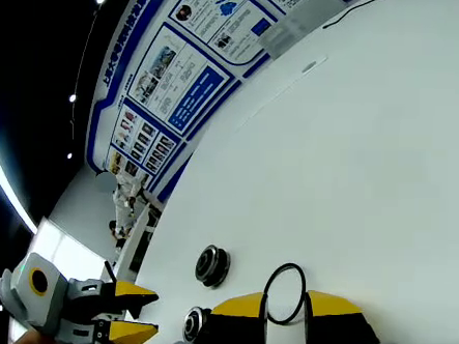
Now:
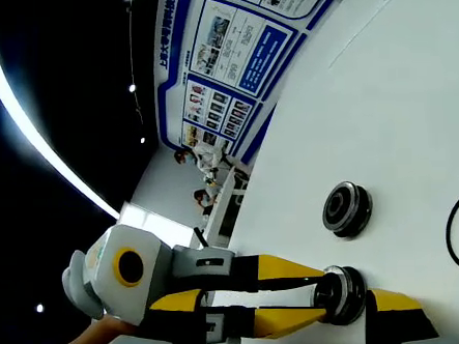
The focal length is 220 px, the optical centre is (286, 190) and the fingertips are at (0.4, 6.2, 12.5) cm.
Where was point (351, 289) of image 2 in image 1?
[204, 323]
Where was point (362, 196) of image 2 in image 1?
[221, 257]
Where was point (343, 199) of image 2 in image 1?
[207, 258]
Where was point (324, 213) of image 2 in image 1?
[196, 267]
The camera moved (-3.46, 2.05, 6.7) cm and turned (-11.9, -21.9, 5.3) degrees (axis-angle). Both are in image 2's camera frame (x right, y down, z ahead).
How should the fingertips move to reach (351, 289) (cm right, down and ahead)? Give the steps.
Match in image 1: (204, 323)
Lens distortion: too large to triangulate
Depth by eye ≈ 12.2 cm
Right of the camera ≈ 4.1 cm
Down from the camera ≈ 6.1 cm
Offset = (right, down, depth) - fingertips = (4.1, 6.1, 12.2) - (0.4, 6.2, 12.5) = (3.7, -0.1, -0.3) cm
Between the fingers? maybe
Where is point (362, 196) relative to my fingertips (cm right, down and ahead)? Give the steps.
Match in image 1: (221, 257)
Lens distortion: too large to triangulate
Depth by eye ≈ 15.6 cm
Right of the camera ≈ 5.6 cm
Down from the camera ≈ 0.4 cm
Offset = (right, down, depth) - fingertips = (5.6, 0.4, 15.6) - (0.4, 6.2, 12.5) = (5.2, -5.8, 3.1) cm
Between the fingers? no
